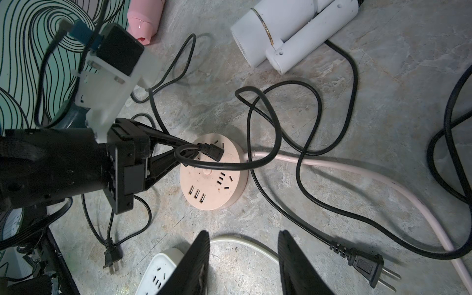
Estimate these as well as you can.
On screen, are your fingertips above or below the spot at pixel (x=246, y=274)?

Above

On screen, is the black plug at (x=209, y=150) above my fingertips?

Yes

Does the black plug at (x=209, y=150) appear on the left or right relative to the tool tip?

Left

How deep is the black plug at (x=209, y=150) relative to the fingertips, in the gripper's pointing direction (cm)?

14.3 centimetres

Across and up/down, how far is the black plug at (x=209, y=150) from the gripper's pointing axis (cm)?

4.5 centimetres left and 2.1 centimetres down

